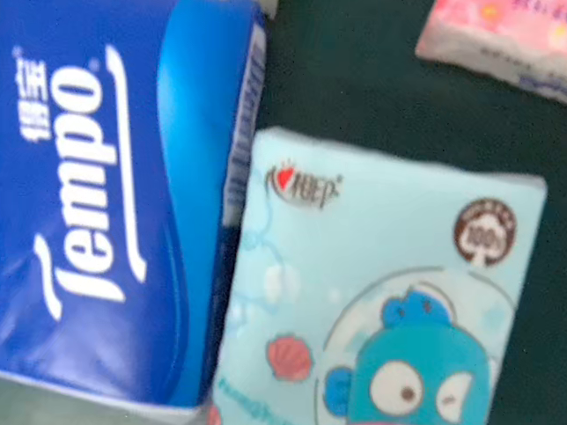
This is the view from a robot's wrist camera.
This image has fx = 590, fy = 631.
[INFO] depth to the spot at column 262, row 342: 0.11 m.
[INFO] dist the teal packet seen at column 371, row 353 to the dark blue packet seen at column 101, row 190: 0.06 m.
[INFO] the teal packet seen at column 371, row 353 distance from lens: 0.11 m.
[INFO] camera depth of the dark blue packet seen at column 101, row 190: 0.11 m.
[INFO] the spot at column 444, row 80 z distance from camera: 0.14 m.
